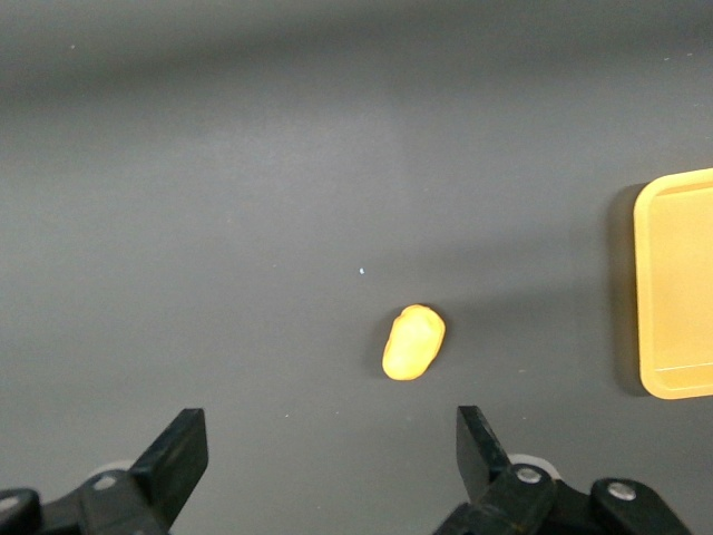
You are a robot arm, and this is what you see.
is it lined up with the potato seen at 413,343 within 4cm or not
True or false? False.
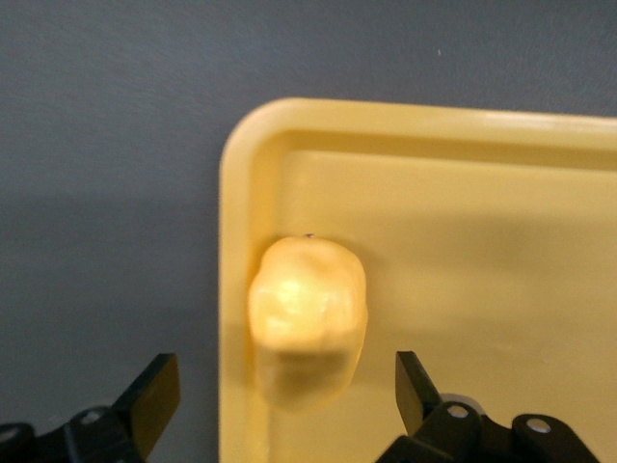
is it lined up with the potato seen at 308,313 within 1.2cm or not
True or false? False.
